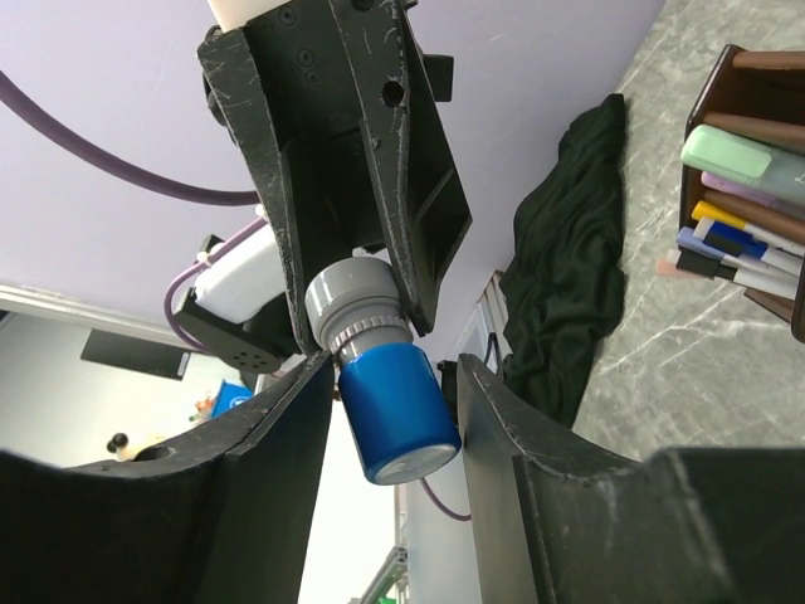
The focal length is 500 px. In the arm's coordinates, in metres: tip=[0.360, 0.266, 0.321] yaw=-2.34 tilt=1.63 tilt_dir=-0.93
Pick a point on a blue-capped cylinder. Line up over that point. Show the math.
Blue-capped cylinder: at (404, 430)
Spot straight below the gripper: (394, 361)
Offset right in the picture ~ 0.009 m
Offset up in the picture ~ -0.031 m
Picture right, in the arm's axes = (cos(yaw), sin(yaw)) = (cos(-2.34), sin(-2.34)) = (-0.696, -0.718)
Picture up, in the arm's axes = (-sin(yaw), cos(yaw)) = (0.718, -0.696)
Move = offset right * picture right + offset up * picture up = 0.009 * (-0.696, -0.718) + (-0.031) * (0.718, -0.696) = (-0.029, 0.015) m
Goal = tip + move = (0.360, 0.266) + (-0.029, 0.015) = (0.331, 0.281) m
Length of the move = sqrt((-0.029)**2 + 0.015**2) = 0.033 m
Already lined up (within 0.02 m)? 0.033 >= 0.02, so no
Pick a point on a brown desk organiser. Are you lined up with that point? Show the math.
Brown desk organiser: at (752, 93)
Spot straight below the gripper: (394, 361)
Offset right in the picture ~ 0.087 m
Offset up in the picture ~ 0.202 m
Picture right, in the arm's axes = (cos(yaw), sin(yaw)) = (cos(-2.34), sin(-2.34)) = (-0.696, -0.718)
Picture up, in the arm's axes = (-sin(yaw), cos(yaw)) = (0.718, -0.696)
Move = offset right * picture right + offset up * picture up = 0.087 * (-0.696, -0.718) + 0.202 * (0.718, -0.696) = (0.084, -0.203) m
Goal = tip + move = (0.360, 0.266) + (0.084, -0.203) = (0.444, 0.063) m
Length of the move = sqrt(0.084**2 + (-0.203)**2) = 0.220 m
Lined up (within 0.02 m)? 0.220 >= 0.02, so no
